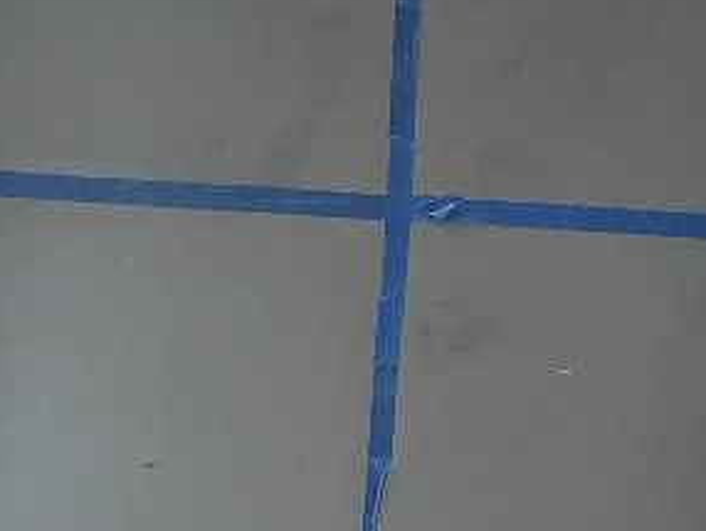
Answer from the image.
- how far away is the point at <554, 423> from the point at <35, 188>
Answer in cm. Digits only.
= 22.3
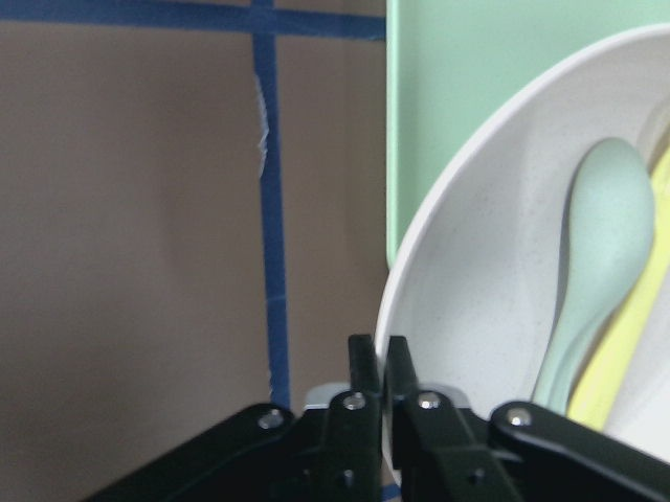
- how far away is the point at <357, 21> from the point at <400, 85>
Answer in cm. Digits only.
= 3.5
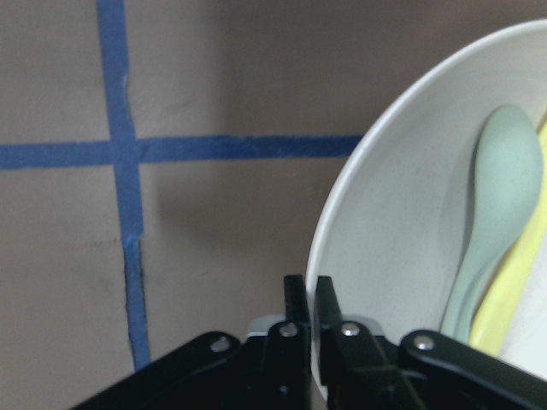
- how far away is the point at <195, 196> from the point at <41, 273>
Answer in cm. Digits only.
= 7.6
